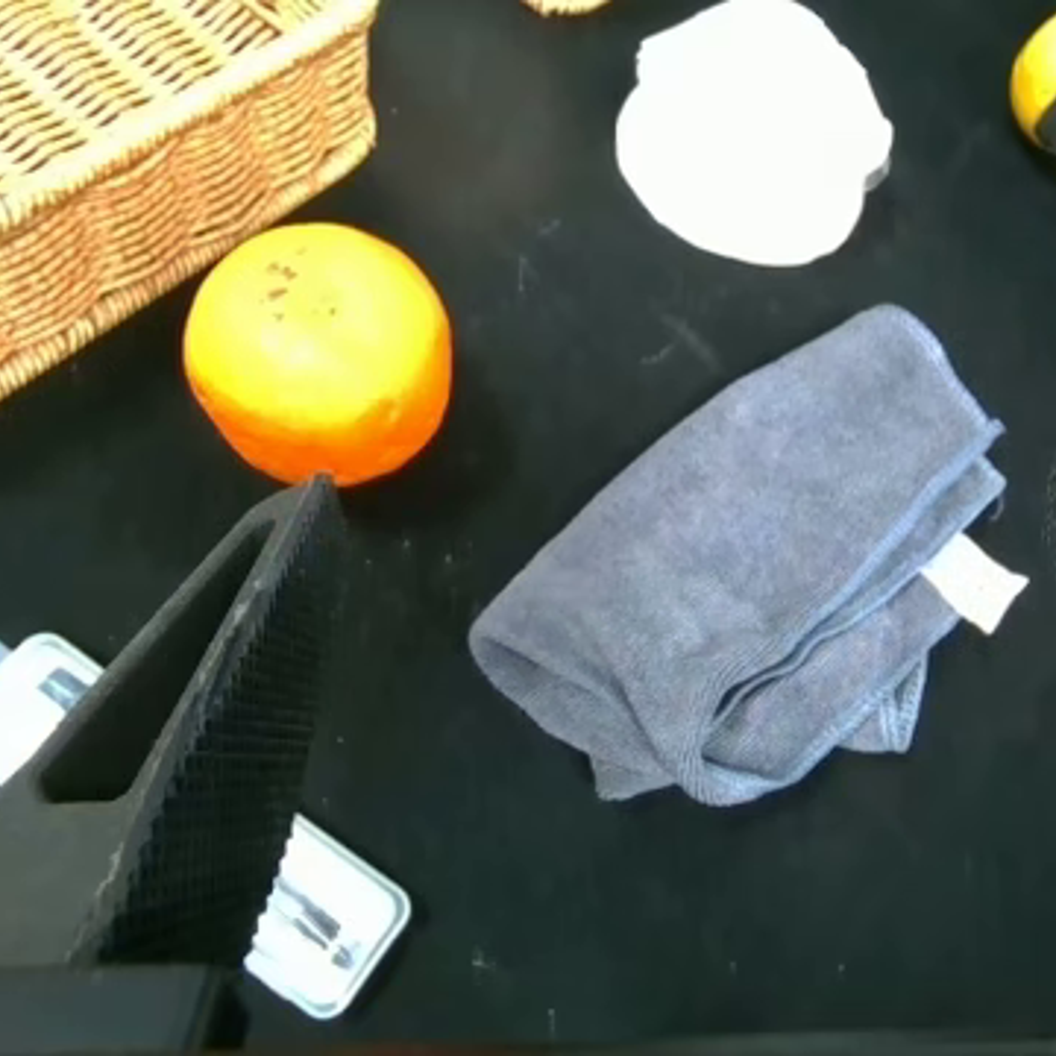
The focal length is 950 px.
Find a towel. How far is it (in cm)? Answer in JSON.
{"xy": [758, 588], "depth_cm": 28.8}
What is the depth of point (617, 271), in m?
0.34
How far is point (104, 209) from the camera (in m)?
0.26
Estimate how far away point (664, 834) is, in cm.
27.4
